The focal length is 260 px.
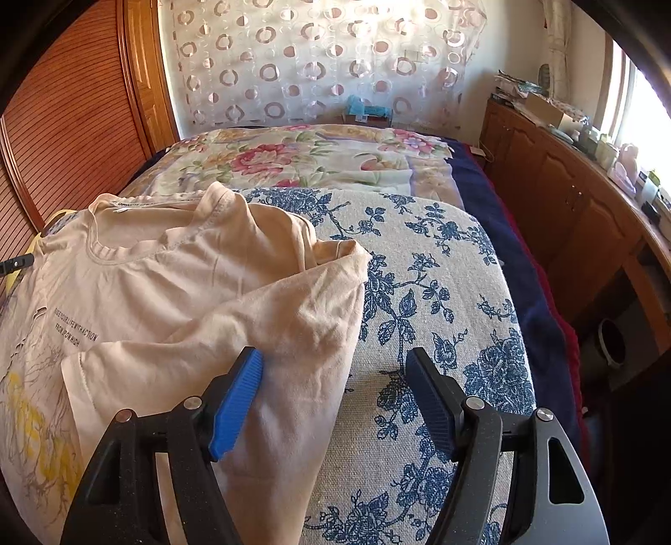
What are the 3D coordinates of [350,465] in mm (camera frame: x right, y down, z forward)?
(7, 77, 92)

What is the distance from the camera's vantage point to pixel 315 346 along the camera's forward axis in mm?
116

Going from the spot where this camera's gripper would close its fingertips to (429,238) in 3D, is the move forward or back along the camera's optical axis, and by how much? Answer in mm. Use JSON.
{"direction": "forward", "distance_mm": 49}

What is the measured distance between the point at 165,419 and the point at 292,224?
127 millimetres

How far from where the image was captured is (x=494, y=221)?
62.6 centimetres

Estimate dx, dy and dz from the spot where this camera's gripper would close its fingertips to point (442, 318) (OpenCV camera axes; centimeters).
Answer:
(6.0, -1.9, 0.8)

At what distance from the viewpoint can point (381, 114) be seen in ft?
4.612

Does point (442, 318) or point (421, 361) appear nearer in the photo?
point (421, 361)

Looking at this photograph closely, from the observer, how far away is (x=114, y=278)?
0.158m

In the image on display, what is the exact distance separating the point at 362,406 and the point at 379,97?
1.891 metres

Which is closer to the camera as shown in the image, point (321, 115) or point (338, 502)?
point (338, 502)

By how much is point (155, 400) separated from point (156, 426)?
53 millimetres

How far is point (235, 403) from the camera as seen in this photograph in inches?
3.25

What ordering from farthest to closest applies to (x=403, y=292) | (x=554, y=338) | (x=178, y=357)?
(x=554, y=338), (x=403, y=292), (x=178, y=357)

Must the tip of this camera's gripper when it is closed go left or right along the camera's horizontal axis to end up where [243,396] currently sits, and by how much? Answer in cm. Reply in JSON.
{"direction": "left", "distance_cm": 3.6}

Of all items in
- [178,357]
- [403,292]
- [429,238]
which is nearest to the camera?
[178,357]

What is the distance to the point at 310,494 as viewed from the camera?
0.080m

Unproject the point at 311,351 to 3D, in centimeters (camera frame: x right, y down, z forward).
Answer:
(-1.0, 2.9, 11.5)

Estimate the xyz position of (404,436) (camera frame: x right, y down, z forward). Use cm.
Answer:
(3.2, 6.7, 10.0)

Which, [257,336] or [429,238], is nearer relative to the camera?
[257,336]

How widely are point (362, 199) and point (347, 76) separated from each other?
173.9 cm

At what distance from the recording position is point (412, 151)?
0.906 metres

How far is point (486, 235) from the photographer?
18.4 centimetres

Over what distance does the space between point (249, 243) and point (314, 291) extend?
6.7cm

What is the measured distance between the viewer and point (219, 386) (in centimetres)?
8.4

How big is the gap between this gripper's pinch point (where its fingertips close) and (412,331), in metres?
0.043

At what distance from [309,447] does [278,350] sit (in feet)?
0.155
